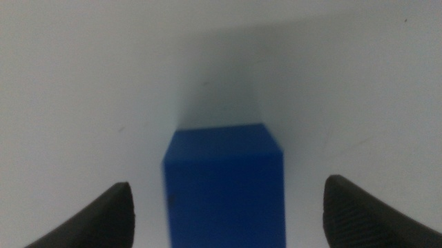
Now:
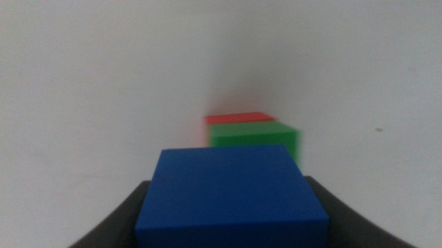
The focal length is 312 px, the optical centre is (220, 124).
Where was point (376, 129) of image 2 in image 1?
out of view
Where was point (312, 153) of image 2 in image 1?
out of view
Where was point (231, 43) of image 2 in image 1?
out of view
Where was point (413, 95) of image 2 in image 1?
out of view
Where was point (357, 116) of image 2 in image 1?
out of view
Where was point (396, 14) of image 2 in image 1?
out of view
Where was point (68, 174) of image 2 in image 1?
out of view
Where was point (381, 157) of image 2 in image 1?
out of view
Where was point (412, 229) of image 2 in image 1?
out of view
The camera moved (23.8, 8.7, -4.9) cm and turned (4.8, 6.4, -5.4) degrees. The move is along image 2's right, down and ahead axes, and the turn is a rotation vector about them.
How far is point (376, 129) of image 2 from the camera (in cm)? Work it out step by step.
In image 1: out of view, so can't triangulate
Estimated depth ≈ 29.7 cm
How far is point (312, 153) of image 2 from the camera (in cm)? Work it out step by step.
In image 1: out of view, so can't triangulate
Estimated depth ≈ 29.1 cm
